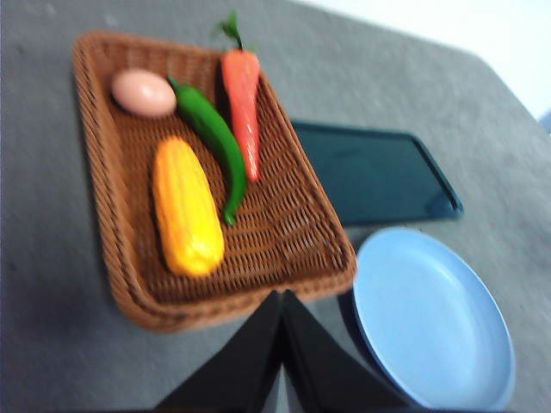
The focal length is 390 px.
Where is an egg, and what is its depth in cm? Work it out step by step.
Location: (143, 92)
Endpoints: (143, 70), (143, 116)
Size in pixels = 116 - 70 = 46 px
True size ≈ 4.6 cm
Distance = focal length · true size / size in pixels = 390 · 4.6 / 46 = 39.0 cm
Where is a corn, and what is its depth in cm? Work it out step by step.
Location: (187, 208)
Endpoints: (156, 211), (213, 201)
Size in pixels = √((213 - 156)² + (211 - 201)²) = 58 px
True size ≈ 4.6 cm
Distance = focal length · true size / size in pixels = 390 · 4.6 / 58 = 30.9 cm
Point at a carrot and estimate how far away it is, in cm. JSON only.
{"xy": [243, 103], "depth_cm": 42.4}
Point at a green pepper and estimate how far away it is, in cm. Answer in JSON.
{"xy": [212, 138], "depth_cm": 41.1}
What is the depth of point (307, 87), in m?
0.614
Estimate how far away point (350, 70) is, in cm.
71.4
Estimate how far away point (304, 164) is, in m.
0.389
